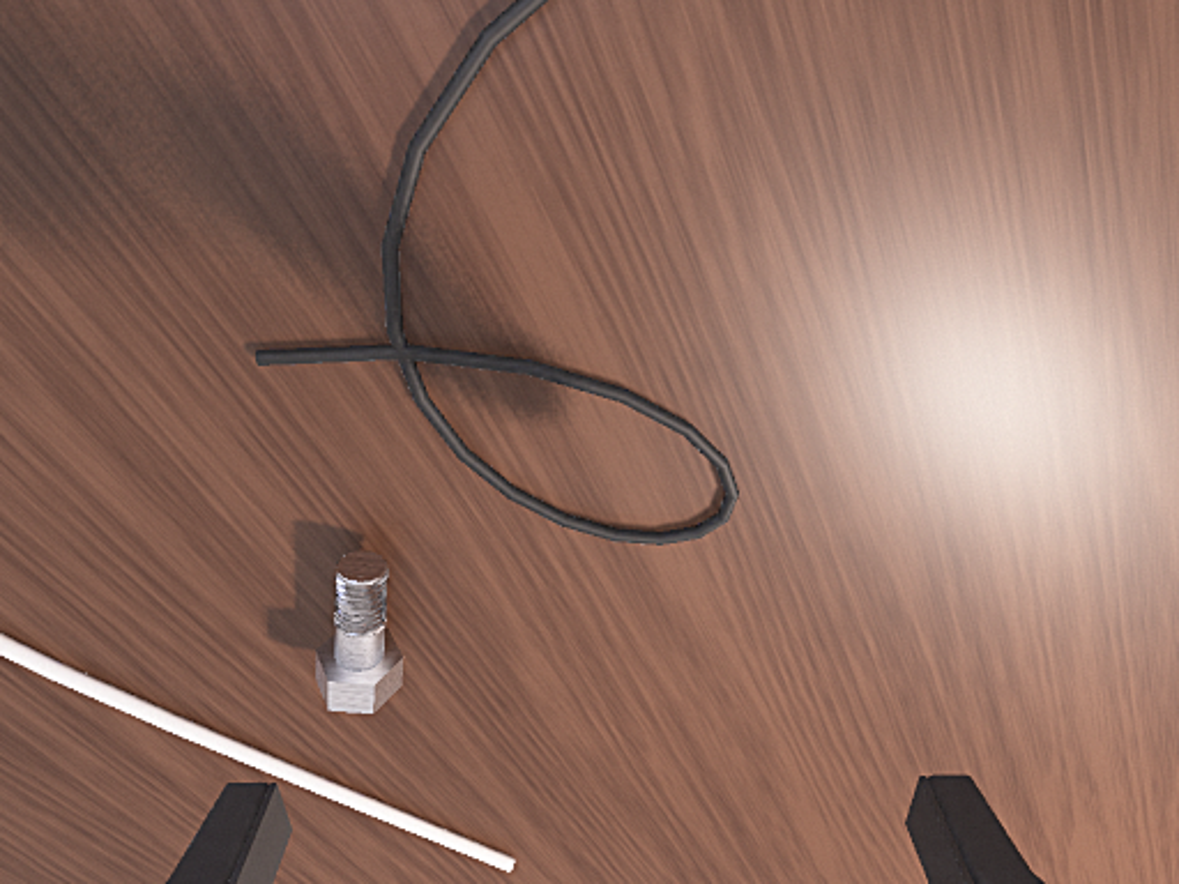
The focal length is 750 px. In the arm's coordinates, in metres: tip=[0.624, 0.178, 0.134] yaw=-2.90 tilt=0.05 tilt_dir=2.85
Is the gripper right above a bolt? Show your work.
Bolt: pixel (360, 641)
Where the gripper would land: (581, 532)
Offset right in the image ≈ -0.053 m
Offset up in the image ≈ -0.018 m
Image right, in the arm's axes = (cos(yaw), sin(yaw)) = (cos(-2.90), sin(-2.90)) = (-0.971, -0.239)
Image up, in the arm's axes = (-sin(yaw), cos(yaw)) = (0.239, -0.971)
Move = offset right · image right + offset up · image up = -0.053 · (-0.971, -0.239) + (-0.018) · (0.239, -0.971) = (0.047, 0.030) m
New position = tip + move = (0.624, 0.178) + (0.047, 0.030) = (0.671, 0.208) m
Distance to move = √(0.047² + 0.030²) = 0.056 m
Lined up (within 0.02 m)? 0.056 ≥ 0.02, so no
